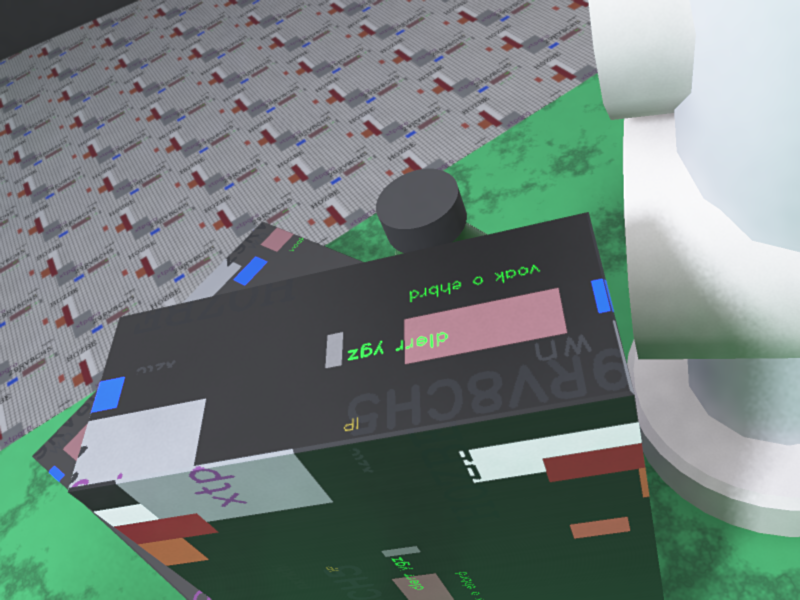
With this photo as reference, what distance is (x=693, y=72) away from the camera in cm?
22.0

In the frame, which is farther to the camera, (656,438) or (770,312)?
(656,438)

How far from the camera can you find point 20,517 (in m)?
0.494

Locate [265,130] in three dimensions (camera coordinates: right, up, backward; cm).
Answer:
(-39.8, 50.1, -229.6)

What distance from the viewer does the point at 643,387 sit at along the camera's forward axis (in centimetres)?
38.0

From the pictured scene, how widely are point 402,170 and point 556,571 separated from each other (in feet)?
5.852

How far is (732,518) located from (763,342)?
4.61 inches

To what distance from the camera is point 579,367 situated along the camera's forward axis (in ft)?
0.596

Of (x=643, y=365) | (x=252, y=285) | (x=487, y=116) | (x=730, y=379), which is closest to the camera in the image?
(x=730, y=379)

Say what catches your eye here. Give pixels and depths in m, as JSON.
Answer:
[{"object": "box", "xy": [385, 431], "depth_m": 0.187}]

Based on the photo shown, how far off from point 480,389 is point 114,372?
112 millimetres

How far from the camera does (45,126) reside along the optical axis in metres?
2.744

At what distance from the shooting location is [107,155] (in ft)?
8.144

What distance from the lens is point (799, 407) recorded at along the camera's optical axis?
0.318m

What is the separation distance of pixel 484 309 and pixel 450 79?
2.074 meters

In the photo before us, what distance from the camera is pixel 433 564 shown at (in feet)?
0.799

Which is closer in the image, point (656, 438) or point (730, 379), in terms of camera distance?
point (730, 379)

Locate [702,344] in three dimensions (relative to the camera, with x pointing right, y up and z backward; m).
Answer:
(0.110, -0.016, -0.282)
